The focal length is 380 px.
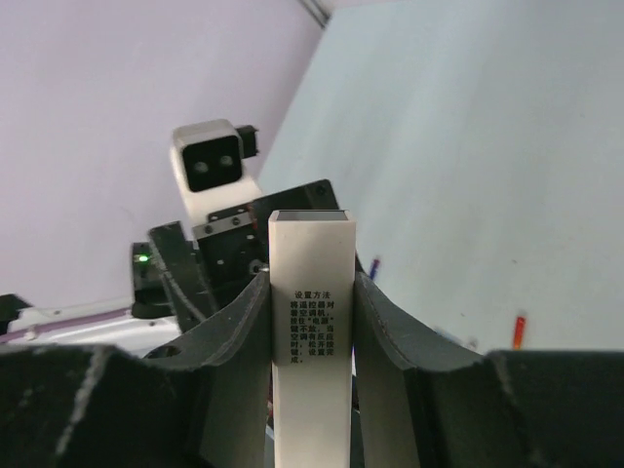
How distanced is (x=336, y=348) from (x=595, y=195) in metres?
0.488

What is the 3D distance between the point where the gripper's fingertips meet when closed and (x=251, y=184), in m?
0.160

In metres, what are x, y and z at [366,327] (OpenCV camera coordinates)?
(0.014, 0.025, 0.105)

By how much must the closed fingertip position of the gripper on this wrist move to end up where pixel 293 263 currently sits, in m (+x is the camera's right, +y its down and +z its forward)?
(-0.006, -0.008, -0.022)

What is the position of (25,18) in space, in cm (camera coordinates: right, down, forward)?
(-43.7, -32.9, 56.9)

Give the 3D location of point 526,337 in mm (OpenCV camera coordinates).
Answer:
(262, 127, 471)

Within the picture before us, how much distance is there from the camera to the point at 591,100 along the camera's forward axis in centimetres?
50.6

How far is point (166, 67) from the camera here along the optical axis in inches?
28.33

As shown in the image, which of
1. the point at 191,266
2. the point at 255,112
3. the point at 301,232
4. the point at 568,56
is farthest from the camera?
the point at 255,112

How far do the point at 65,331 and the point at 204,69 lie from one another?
1.912ft

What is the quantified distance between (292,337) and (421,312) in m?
0.467

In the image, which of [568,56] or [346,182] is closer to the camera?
[568,56]

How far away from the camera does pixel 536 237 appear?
19.61 inches

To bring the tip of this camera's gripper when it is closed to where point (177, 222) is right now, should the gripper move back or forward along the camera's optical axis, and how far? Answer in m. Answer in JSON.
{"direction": "forward", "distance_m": 0.095}

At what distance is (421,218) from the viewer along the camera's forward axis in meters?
0.607

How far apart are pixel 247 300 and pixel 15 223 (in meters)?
0.720

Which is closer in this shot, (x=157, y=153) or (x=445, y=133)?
(x=445, y=133)

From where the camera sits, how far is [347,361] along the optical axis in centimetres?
13.6

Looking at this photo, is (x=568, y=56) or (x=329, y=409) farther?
(x=568, y=56)

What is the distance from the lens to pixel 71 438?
0.105ft

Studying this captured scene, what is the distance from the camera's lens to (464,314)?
52.5 cm

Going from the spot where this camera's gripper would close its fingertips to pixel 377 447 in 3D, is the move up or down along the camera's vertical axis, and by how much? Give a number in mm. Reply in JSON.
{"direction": "down", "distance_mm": 33}

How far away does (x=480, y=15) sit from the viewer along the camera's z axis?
2.131 ft

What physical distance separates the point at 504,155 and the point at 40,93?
0.730m

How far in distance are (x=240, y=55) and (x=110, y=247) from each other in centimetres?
48.1

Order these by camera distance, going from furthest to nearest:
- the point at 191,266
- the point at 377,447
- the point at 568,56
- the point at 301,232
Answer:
the point at 568,56, the point at 191,266, the point at 301,232, the point at 377,447

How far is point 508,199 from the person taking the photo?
53.4 centimetres
